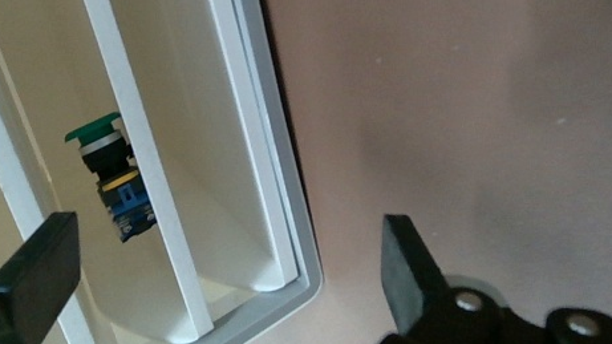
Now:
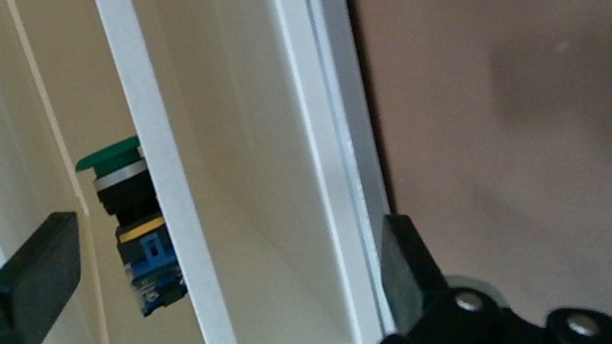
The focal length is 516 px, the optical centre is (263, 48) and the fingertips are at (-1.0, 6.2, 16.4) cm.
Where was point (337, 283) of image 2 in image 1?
[261, 216]
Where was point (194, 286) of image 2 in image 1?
[164, 225]
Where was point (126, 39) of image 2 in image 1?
[113, 49]
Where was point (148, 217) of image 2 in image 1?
[122, 172]
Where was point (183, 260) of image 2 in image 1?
[156, 208]
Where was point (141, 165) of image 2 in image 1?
[116, 135]
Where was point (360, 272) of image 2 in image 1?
[276, 206]
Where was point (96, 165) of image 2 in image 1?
[80, 137]
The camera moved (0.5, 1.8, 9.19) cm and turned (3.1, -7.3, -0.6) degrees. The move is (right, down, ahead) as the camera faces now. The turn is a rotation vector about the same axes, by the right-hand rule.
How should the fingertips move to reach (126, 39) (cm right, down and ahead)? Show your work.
In image 1: (113, 49)
Lens distortion: small
Corrected for the turn = (113, 49) rotated by (-3.1, 7.3, 0.6) degrees = (182, 75)
Disparity in x = 182 - 126 = 56 px
Pixels from centre = 182 - 263 = -81 px
Depth = (focal length * move right - pixels from centre * move ahead) / disparity = (516 * 0.5 - (-81) * 9.19) / 56 = (258 - (-744.39)) / 56 = 1002.39 / 56 = 17.9 cm
Right of the camera = (x - centre x) * depth / focal length = (126 - 263) * 17.9 / 516 = -4.8 cm
Down from the camera = (y - centre y) * depth / focal length = (39 - 48) * 17.9 / 516 = -0.3 cm
From the fingertips = (right, down, depth) - fingertips = (-4.8, -0.3, 17.9) - (-1.0, 6.2, 16.4) = (-3.8, -6.5, 1.5) cm
Between the fingers? no
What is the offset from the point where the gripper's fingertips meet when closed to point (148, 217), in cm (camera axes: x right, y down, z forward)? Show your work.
In image 1: (122, 172)
Lens distortion: small
Corrected for the turn = (122, 172) rotated by (-3.1, 7.3, 0.6) degrees = (188, 197)
Disparity in x = 188 - 148 = 40 px
Pixels from centre = 188 - 263 = -75 px
Depth = (focal length * move right - pixels from centre * move ahead) / disparity = (516 * 0.5 - (-75) * 9.19) / 40 = (258 - (-689.25)) / 40 = 947.25 / 40 = 23.7 cm
Right of the camera = (x - centre x) * depth / focal length = (148 - 263) * 23.7 / 516 = -5.3 cm
Down from the camera = (y - centre y) * depth / focal length = (217 - 48) * 23.7 / 516 = 7.8 cm
From the fingertips = (right, down, depth) - fingertips = (-5.3, 7.8, 23.7) - (-1.0, 6.2, 16.4) = (-4.3, 1.6, 7.3) cm
Between the fingers? no
